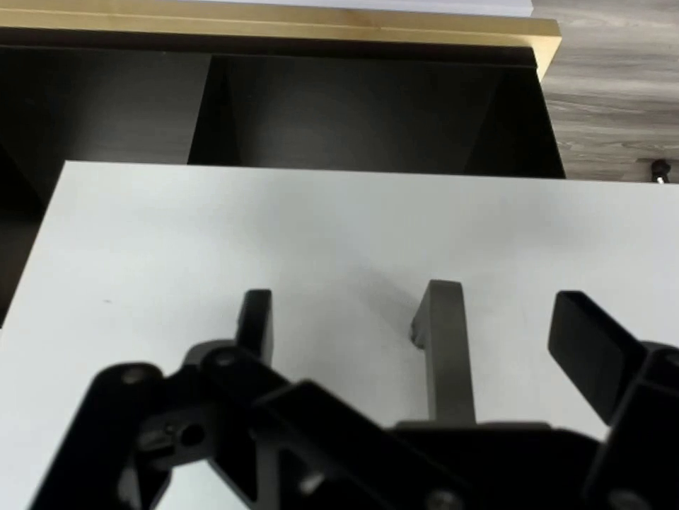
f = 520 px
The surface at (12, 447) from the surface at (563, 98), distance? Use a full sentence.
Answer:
As the crow flies, the surface at (12, 447) to the surface at (563, 98) is 2010mm.
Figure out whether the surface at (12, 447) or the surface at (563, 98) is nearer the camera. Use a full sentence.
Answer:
Checking the surface at (563, 98) against the surface at (12, 447), the one with less depth is the surface at (12, 447).
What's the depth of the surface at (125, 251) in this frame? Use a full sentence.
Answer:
From the look of it, the surface at (125, 251) is 218mm from the camera.
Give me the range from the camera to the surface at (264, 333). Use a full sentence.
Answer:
Looking through the camera, the surface at (264, 333) is about 130mm away.
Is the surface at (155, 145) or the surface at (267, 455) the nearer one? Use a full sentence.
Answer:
The surface at (155, 145) and the surface at (267, 455) differ in depth, and the closer of them is the surface at (267, 455).
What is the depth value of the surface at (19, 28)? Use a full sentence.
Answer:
In this image, the depth of the surface at (19, 28) is roughly 620mm.
